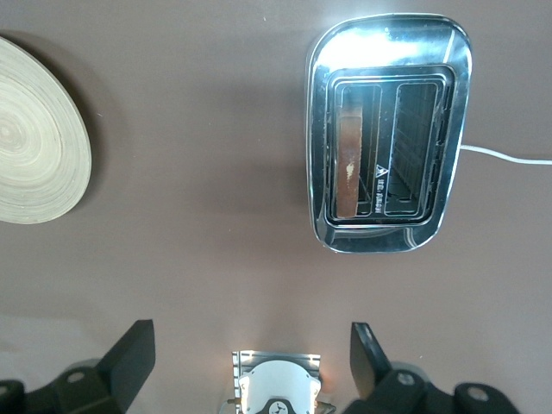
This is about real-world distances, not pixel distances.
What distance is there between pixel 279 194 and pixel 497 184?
1.171 feet

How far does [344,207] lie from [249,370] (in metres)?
0.560

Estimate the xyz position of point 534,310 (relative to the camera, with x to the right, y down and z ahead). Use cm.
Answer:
(50.5, 20.2, 65.2)

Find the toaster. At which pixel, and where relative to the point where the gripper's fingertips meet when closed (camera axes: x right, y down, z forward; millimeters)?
[388, 52], offset (111, -201, 136)

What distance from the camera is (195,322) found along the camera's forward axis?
707 millimetres

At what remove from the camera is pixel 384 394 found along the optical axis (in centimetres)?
9.8

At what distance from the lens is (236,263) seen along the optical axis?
63.4 centimetres

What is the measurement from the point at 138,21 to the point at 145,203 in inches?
11.17

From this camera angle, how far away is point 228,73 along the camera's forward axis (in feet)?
1.598

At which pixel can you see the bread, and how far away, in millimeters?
(349, 165), 325 millimeters

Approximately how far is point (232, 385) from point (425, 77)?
774 mm

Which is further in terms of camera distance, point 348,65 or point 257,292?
point 257,292

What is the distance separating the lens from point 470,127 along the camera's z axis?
505 mm

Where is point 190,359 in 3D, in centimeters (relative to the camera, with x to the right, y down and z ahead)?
(-20.2, 34.6, 76.1)

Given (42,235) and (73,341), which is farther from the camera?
(73,341)

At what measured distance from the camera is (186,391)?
2.669ft

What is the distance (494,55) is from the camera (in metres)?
0.460

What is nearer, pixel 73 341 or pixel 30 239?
pixel 30 239

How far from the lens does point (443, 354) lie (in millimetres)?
715
